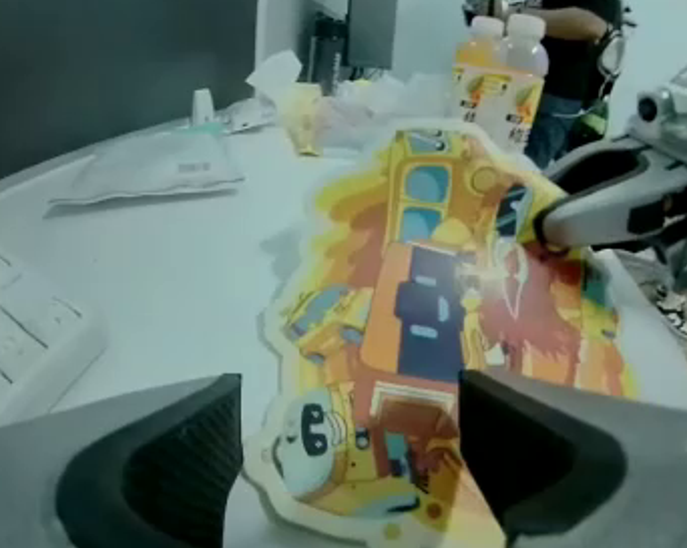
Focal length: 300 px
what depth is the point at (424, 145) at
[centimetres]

I'd estimate 15.8 cm.

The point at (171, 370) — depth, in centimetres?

Maybe 12.2 cm.

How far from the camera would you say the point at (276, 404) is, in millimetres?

Approximately 117 mm.

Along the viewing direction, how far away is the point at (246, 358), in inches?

I'd say 5.2 in.

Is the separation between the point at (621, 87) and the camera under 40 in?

Nope.

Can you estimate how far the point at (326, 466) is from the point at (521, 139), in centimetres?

Roughly 35.0 cm.

